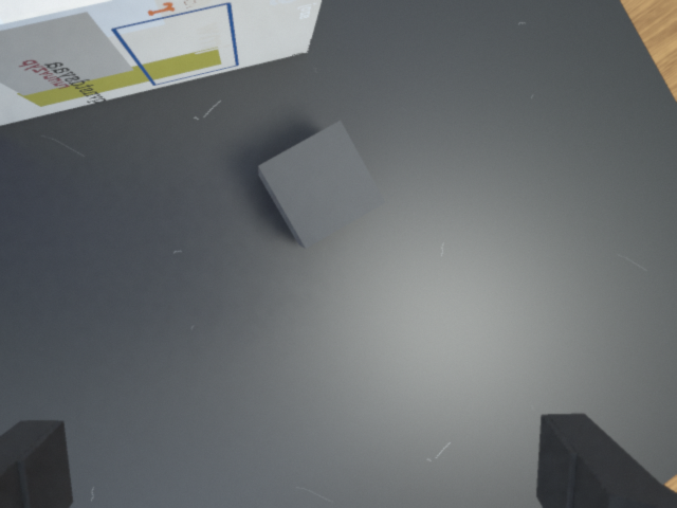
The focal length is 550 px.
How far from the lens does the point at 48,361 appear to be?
23.9 cm

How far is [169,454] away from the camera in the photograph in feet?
0.816

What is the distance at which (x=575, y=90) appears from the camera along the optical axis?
0.268 metres

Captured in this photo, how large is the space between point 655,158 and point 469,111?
3.94 inches

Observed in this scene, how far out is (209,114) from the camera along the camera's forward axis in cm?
24.4

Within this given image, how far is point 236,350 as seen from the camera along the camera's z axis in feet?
0.822

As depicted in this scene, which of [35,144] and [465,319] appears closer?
[35,144]

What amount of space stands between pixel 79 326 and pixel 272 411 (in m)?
0.093

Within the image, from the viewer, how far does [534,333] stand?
271mm

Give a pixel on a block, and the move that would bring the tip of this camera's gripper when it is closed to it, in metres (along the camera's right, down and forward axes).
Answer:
(321, 185), offset (0.000, -0.069, 0.102)

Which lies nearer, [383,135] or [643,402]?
[383,135]

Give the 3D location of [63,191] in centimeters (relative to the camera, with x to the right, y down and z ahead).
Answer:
(-11.8, -2.7, 23.7)

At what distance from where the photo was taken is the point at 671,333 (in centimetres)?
28.2

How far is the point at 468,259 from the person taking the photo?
0.867ft

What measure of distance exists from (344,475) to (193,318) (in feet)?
0.339

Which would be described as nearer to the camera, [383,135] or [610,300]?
[383,135]

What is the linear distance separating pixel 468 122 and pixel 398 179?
4.4 cm

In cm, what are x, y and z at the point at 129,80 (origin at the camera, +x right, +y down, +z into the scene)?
(-8.4, -6.9, 22.0)
